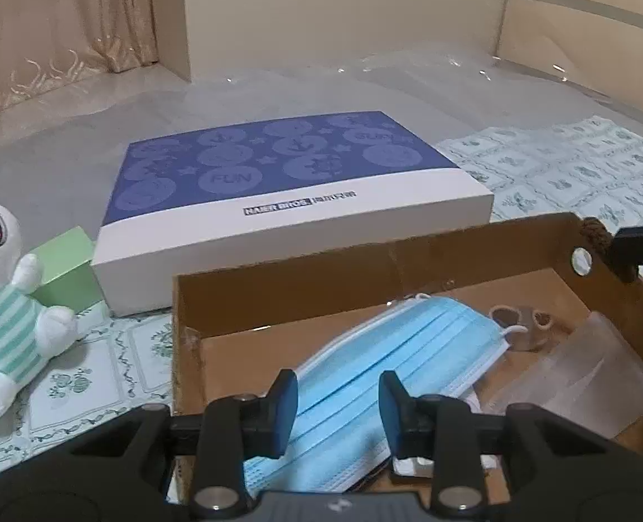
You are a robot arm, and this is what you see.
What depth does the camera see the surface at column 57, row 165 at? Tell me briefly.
Looks like 609 mm.
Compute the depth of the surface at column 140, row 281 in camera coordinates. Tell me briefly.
Approximately 313 mm.
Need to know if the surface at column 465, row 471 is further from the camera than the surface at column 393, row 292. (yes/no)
No.
